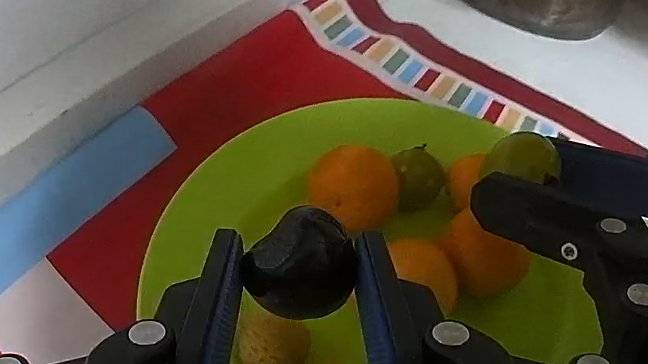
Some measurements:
Operator: How wide is the dark purple-black fruit @ (302, 273), for grasping purposes?
Robot: 2.7 cm.
Operator: which is deeper the colourful patchwork mat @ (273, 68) or the small green fruit @ (419, 167)
Robot: The colourful patchwork mat.
Operator: The dark purple-black fruit @ (302, 273) — depth?
Robot: 10.7 cm.
